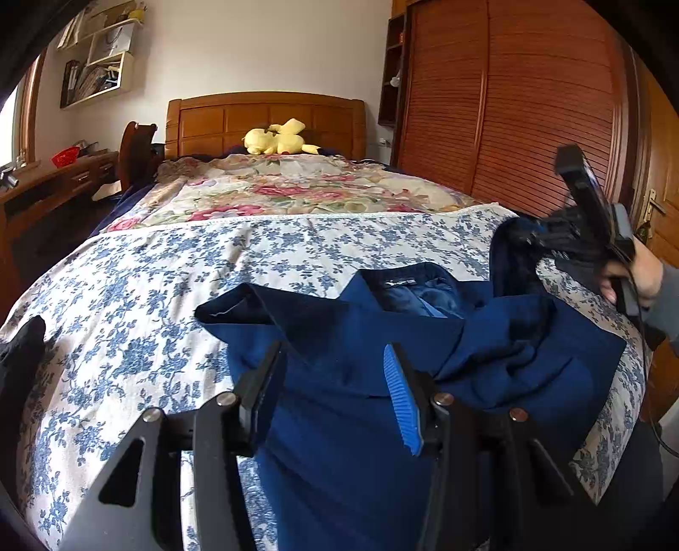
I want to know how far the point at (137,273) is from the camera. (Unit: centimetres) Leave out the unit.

35.2

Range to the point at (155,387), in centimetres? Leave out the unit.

19.2

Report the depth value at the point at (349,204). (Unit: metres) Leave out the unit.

0.801

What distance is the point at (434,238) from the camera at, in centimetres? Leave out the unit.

60.2

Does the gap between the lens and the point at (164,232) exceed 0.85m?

No.

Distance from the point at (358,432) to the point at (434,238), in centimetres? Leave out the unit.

53.4

